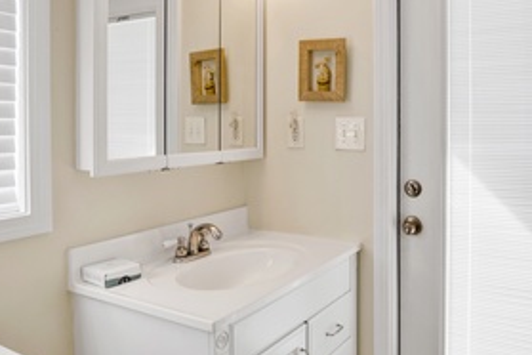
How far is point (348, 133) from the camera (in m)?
1.796
